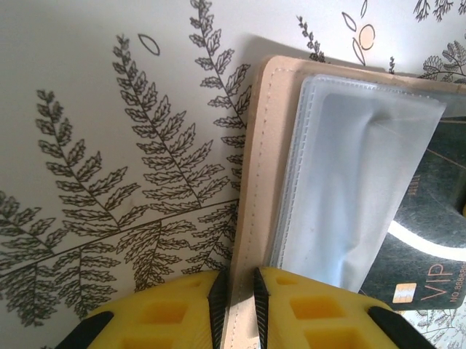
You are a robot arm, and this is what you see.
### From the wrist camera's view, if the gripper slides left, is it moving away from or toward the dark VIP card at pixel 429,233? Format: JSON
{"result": "away from"}

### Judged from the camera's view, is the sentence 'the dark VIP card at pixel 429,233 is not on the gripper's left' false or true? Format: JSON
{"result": "true"}

